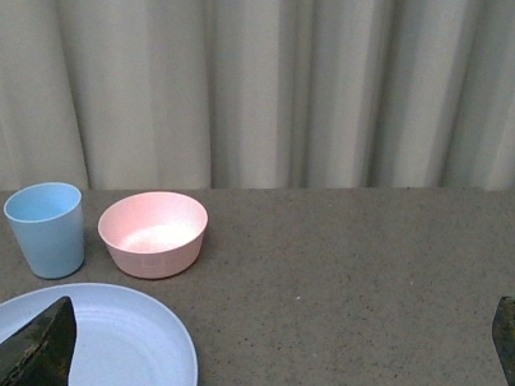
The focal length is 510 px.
### Along the gripper's pointing direction, would the plate @ 134,368 lie beyond a 170 mm advance?
Yes.

### Looking at this frame, should the TCP go left to align with the plate @ 134,368?
Yes.

